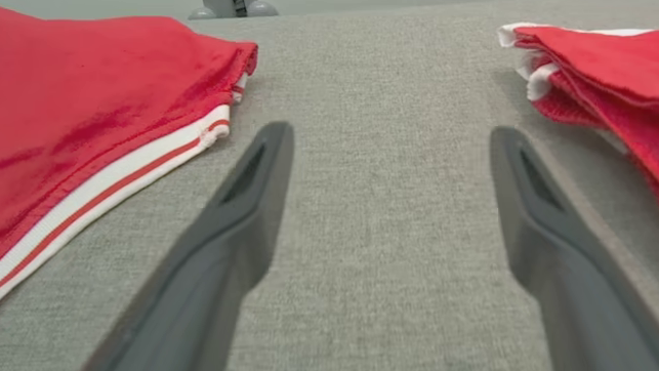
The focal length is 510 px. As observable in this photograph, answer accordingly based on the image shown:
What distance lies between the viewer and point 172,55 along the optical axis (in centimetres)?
24.9

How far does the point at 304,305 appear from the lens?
6.94 inches

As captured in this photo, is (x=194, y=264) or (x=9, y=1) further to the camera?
(x=9, y=1)

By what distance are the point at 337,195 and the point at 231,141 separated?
0.06 m

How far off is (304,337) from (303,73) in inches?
6.39

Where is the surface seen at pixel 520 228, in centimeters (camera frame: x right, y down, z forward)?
(3.2, 0.7, 8.3)

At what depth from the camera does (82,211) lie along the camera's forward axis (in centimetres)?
21.5

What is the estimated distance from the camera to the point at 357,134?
0.24 m

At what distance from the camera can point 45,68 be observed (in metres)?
0.25

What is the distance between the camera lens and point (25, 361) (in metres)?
0.18

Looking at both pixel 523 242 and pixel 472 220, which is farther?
pixel 472 220

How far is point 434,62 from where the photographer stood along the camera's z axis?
0.28 meters

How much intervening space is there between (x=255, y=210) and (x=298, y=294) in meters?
0.10

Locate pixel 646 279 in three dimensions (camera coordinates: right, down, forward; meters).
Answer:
(0.108, 0.033, 0.164)

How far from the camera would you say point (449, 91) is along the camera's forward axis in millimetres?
253

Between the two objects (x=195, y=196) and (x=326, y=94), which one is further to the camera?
(x=326, y=94)

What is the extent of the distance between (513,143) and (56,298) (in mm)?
168

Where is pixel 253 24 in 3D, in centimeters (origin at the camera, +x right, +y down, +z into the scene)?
(-5.6, -11.8, 36.4)

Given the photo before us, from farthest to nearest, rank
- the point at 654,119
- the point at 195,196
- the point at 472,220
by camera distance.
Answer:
the point at 195,196 > the point at 472,220 > the point at 654,119

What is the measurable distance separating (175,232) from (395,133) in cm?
10.1

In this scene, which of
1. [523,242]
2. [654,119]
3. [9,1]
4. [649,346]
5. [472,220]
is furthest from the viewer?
[9,1]

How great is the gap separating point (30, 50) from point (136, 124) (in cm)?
7.6

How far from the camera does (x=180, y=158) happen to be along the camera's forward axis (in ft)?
0.76
